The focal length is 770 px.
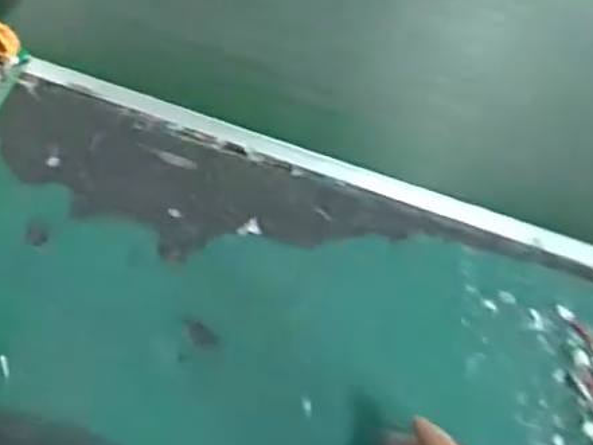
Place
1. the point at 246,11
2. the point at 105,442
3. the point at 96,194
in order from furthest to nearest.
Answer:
the point at 246,11 > the point at 96,194 > the point at 105,442

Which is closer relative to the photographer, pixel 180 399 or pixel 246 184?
pixel 180 399

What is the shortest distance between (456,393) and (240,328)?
141 millimetres

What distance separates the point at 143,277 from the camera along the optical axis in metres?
0.527

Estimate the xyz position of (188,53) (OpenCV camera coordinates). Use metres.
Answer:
(-0.136, -0.212, 0.936)

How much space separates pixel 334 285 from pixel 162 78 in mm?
522

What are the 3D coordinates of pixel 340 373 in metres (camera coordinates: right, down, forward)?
(0.025, 0.096, 0.526)

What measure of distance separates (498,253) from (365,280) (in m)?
0.094

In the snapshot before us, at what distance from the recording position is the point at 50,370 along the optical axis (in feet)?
1.618

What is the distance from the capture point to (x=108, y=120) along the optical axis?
570mm

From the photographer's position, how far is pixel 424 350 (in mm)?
537

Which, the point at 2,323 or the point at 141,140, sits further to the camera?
the point at 141,140

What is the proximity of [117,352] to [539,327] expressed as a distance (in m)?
0.280

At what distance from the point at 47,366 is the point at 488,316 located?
0.971 feet

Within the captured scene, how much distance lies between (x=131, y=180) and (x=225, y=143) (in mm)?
78

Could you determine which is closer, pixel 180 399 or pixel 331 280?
pixel 180 399

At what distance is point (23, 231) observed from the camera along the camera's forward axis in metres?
0.520

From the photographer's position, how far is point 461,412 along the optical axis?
518 mm

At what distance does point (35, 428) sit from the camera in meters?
0.482

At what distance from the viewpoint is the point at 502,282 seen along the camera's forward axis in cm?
56.4

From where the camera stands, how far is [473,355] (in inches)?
21.12

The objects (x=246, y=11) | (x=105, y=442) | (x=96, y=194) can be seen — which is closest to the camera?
(x=105, y=442)

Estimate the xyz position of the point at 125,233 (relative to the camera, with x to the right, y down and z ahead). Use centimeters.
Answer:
(-12.4, 0.8, 54.0)
